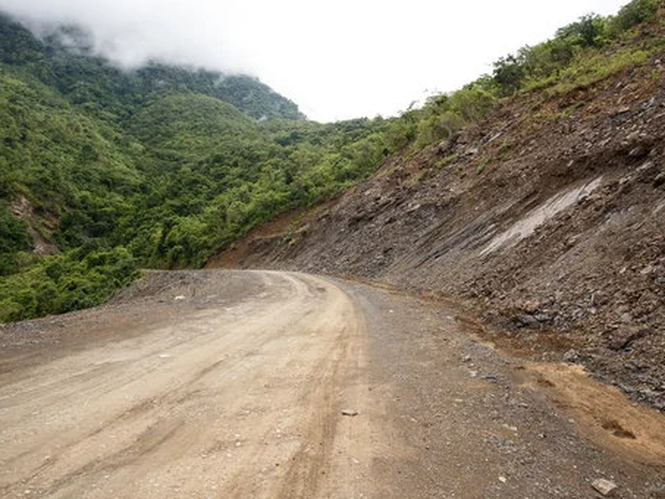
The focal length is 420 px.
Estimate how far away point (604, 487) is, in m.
3.52
